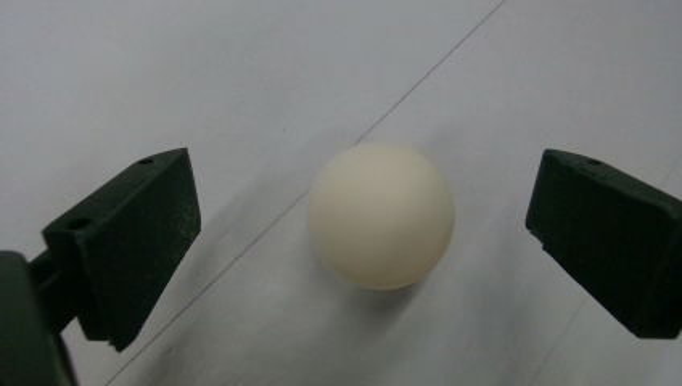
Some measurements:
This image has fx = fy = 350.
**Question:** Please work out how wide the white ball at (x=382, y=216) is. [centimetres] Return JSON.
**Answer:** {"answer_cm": 3.8}

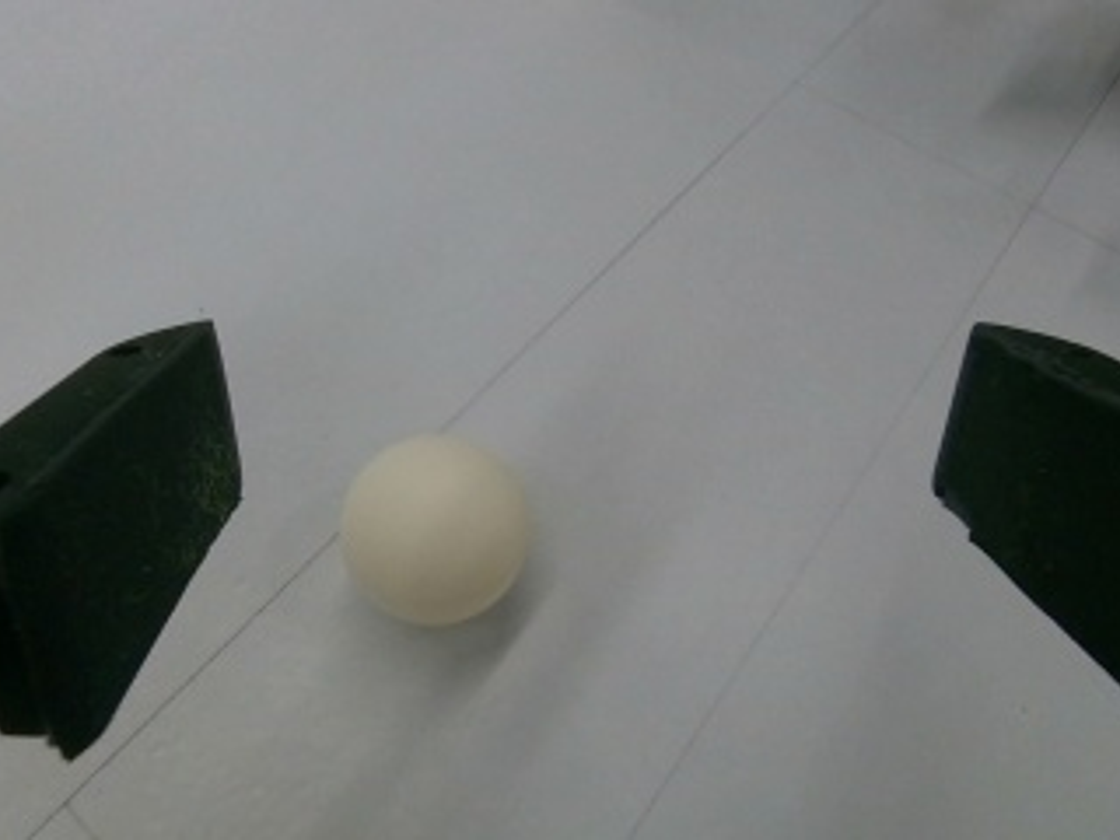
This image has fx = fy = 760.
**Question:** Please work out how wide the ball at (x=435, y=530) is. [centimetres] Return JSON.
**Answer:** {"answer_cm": 3.9}

